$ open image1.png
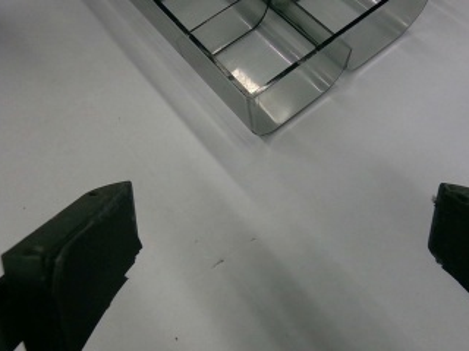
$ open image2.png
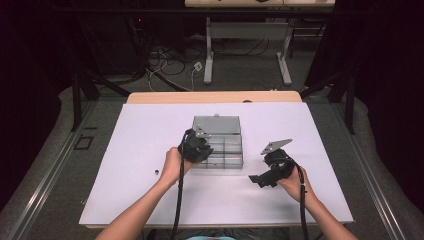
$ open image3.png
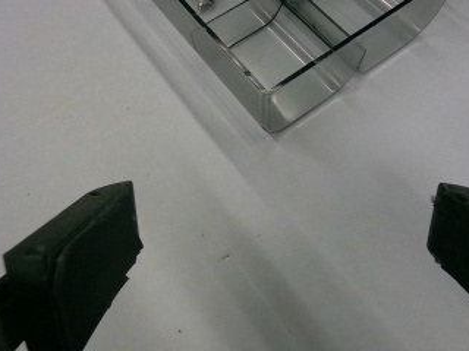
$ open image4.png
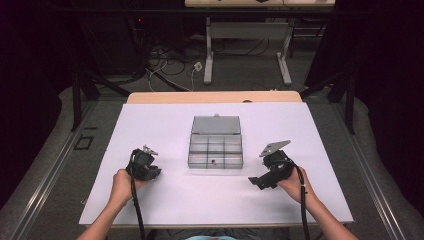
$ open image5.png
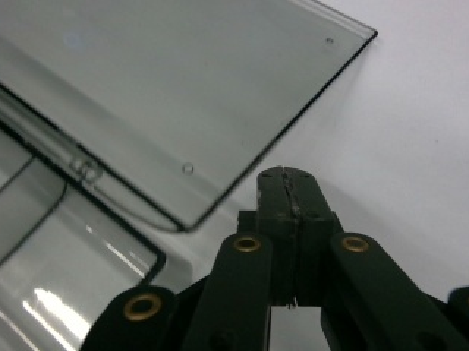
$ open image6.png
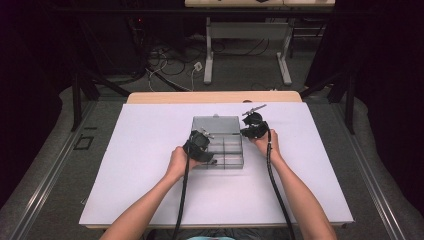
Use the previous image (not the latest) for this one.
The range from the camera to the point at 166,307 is 6 cm.
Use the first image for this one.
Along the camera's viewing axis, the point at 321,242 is 15 cm out.
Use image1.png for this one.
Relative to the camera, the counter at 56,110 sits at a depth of 19 cm.
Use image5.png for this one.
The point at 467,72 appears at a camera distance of 13 cm.
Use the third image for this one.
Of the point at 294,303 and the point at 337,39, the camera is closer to the point at 294,303.
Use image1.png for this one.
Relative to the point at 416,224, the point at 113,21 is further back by 6 cm.
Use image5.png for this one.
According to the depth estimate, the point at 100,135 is 12 cm from the camera.
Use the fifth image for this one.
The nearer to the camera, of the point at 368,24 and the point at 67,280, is the point at 67,280.
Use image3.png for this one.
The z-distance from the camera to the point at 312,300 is 14 cm.
